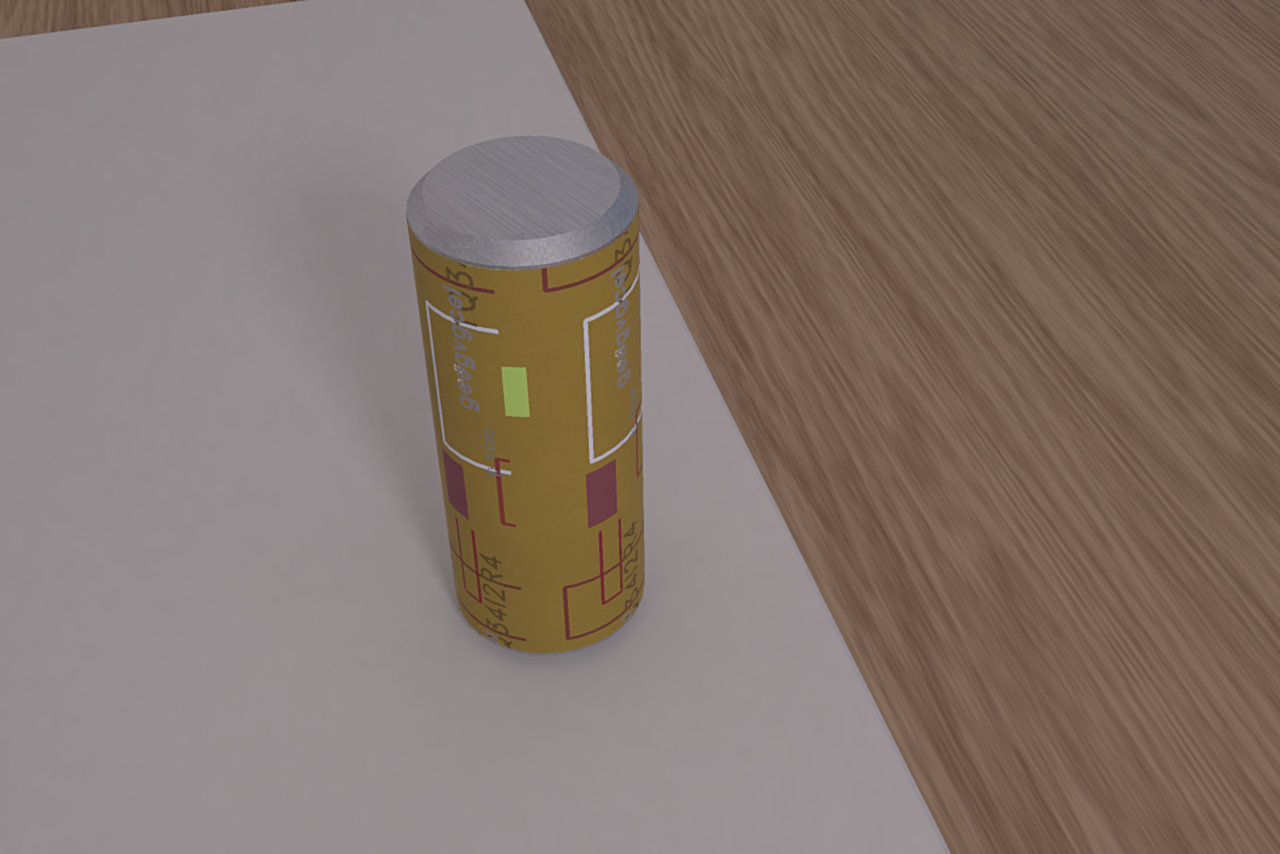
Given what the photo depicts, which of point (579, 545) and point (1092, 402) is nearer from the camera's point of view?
point (579, 545)

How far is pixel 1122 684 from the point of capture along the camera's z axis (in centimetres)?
121.6

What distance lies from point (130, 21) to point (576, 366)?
2.002 m

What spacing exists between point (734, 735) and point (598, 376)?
0.105 metres

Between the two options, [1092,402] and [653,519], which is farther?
[1092,402]

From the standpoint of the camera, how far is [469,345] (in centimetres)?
34.8

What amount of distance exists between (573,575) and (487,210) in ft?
0.338

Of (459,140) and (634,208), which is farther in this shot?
(459,140)

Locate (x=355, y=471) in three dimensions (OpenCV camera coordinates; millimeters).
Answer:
(-88, 14, 475)

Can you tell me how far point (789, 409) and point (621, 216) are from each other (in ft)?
3.770

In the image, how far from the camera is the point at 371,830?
375mm

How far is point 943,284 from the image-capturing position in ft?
5.367

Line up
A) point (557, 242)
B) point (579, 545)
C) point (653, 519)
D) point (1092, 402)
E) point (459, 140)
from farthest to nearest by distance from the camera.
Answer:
point (1092, 402), point (459, 140), point (653, 519), point (579, 545), point (557, 242)

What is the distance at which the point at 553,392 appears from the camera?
0.354 m

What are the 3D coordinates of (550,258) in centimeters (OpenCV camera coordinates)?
(-1.9, -3.6, 33.1)

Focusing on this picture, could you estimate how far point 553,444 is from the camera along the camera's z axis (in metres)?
0.364

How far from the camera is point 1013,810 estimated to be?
1127 millimetres

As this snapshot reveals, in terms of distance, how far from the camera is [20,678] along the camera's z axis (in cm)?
41.4

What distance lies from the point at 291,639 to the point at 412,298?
0.161 metres

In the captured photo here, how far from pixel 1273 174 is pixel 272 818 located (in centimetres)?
169.1

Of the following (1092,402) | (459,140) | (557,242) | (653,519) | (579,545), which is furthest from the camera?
(1092,402)

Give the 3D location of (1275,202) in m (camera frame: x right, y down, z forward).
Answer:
(0.725, -0.256, 1.750)

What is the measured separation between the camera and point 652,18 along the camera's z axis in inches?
83.87
